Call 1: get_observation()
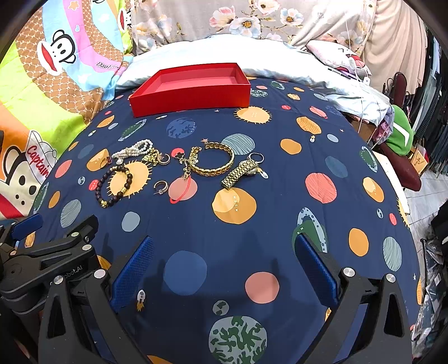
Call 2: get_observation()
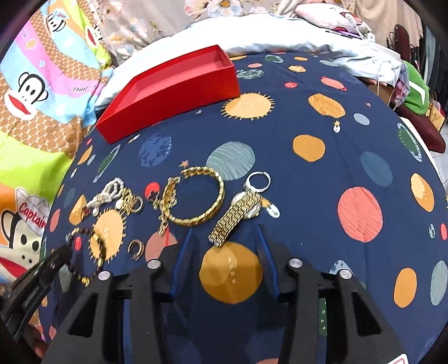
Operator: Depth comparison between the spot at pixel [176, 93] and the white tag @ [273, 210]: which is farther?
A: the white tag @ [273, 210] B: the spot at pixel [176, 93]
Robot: B
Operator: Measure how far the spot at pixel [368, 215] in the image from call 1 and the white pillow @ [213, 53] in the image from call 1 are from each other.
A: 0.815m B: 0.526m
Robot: A
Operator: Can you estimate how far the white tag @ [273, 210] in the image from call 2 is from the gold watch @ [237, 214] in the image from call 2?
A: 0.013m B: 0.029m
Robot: B
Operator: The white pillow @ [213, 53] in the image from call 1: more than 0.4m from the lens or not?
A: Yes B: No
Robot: A
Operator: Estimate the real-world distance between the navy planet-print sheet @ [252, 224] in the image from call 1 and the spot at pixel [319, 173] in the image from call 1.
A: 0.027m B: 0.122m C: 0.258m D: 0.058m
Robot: B
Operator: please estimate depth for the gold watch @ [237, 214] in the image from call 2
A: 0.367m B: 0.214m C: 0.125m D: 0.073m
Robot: C
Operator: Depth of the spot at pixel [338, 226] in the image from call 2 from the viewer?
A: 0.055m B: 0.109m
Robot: B
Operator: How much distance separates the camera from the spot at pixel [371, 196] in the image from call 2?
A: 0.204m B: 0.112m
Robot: B
